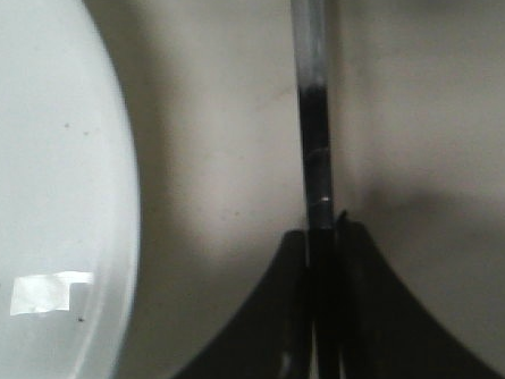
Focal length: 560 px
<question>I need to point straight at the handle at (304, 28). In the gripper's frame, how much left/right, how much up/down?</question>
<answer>6 mm to the left, 44 mm up.</answer>
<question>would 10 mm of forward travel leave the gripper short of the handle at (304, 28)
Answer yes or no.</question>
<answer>Yes.</answer>
